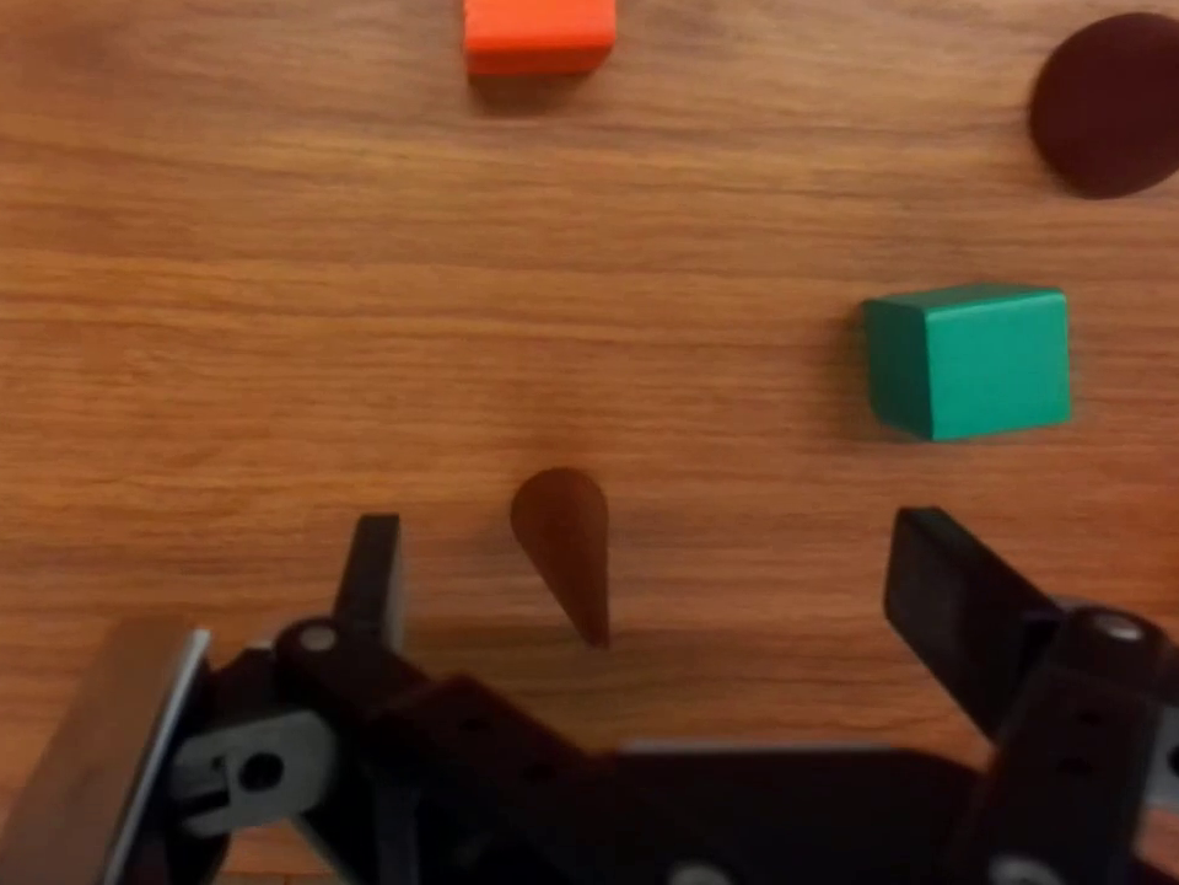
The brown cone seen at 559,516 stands 6.5 cm high.
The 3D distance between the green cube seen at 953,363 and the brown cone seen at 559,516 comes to 9.0 cm.
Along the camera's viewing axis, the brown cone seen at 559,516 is 20.6 cm out.
